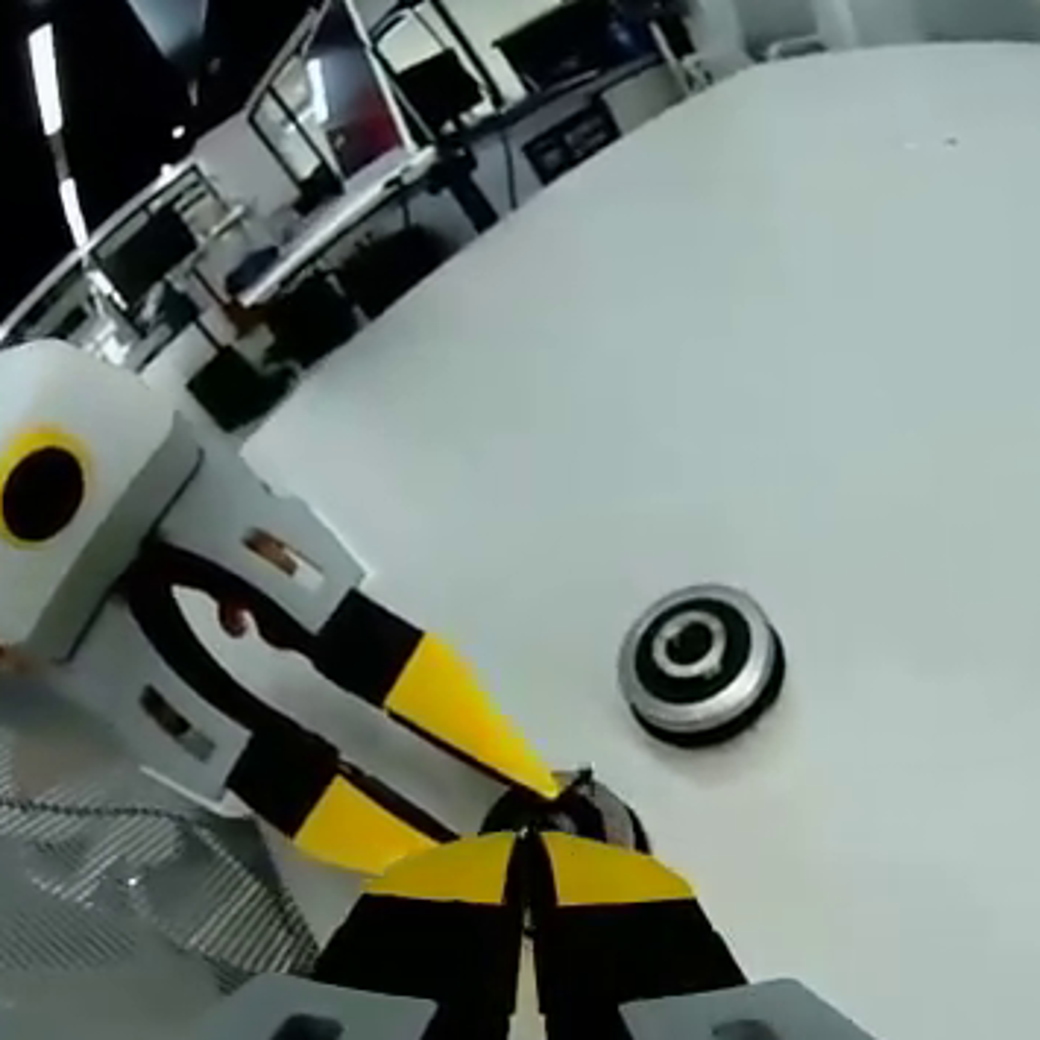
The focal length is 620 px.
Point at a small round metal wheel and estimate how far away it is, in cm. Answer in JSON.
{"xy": [704, 657], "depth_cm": 15.0}
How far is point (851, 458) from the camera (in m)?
0.191
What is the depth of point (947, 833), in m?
0.104
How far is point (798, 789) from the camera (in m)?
0.132
